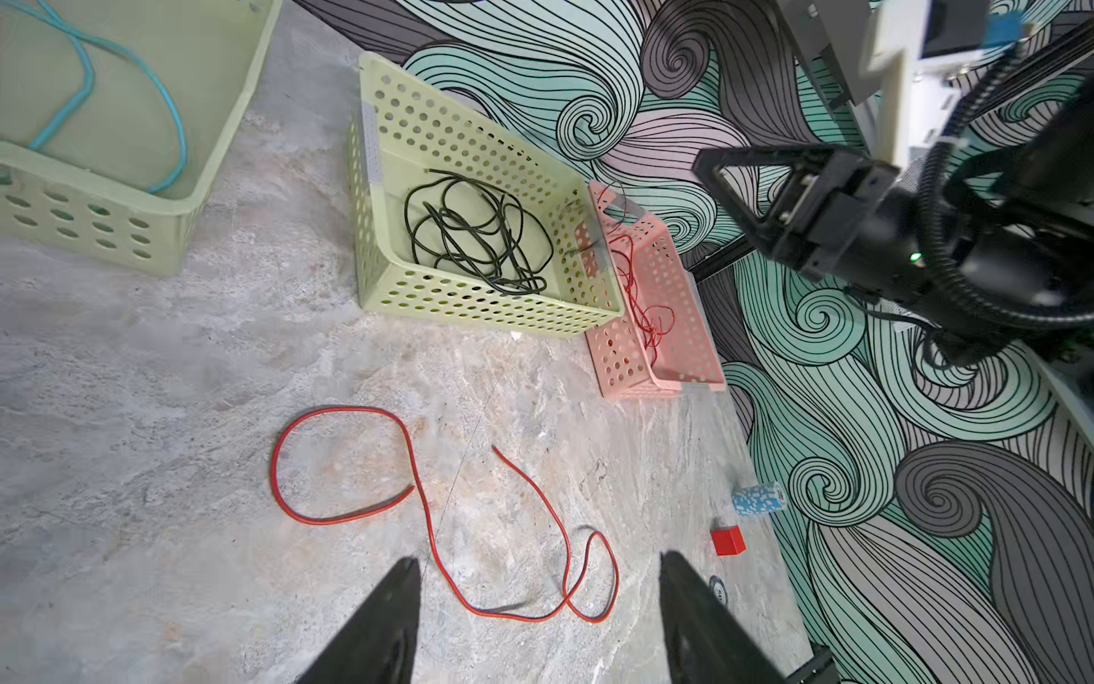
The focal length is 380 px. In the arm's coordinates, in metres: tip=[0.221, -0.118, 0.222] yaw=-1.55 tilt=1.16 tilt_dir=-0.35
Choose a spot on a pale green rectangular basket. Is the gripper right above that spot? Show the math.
Pale green rectangular basket: pixel (416, 131)
Spot straight below the gripper: (319, 591)
Gap right in the picture ≈ -0.023 m (measured in the arm's xy plane; from this camera angle, the point appears right of the landing spot)
Gap up in the picture ≈ 0.392 m
Picture right, in the arm's axes = (cos(yaw), sin(yaw)) = (cos(-1.55), sin(-1.55)) = (0.021, -1.000)
Picture up, in the arm's axes = (-sin(yaw), cos(yaw)) = (1.000, 0.021)
Move = gap right * picture right + gap up * picture up = -0.023 * (0.021, -1.000) + 0.392 * (1.000, 0.021) = (0.392, 0.031) m
New position = tip + move = (0.221, -0.118) + (0.392, 0.031) = (0.613, -0.087) m
Length of the move = sqrt(0.392^2 + 0.031^2) = 0.393 m
Lined up (within 0.02 m)? 0.393 >= 0.02, so no
